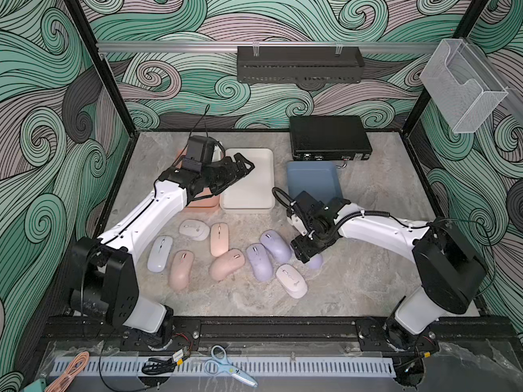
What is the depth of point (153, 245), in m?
0.894
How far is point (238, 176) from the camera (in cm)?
74.5
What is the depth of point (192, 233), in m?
0.911
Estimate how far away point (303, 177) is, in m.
1.084
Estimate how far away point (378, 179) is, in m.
1.085
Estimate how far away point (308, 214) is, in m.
0.700
